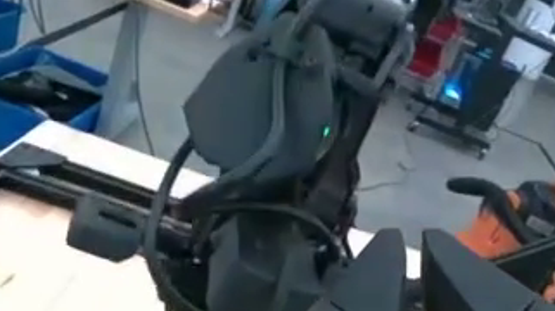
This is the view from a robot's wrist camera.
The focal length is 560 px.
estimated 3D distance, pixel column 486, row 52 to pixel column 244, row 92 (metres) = 3.9
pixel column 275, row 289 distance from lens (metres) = 0.3
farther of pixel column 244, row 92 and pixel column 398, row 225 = pixel column 398, row 225
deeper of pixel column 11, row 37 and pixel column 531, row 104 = pixel column 531, row 104
